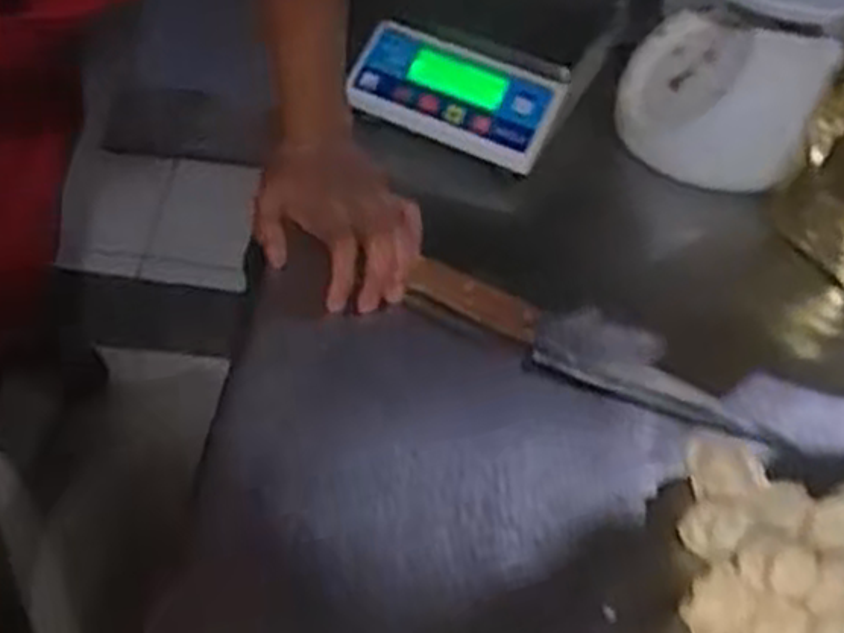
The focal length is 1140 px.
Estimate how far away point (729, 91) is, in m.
0.885
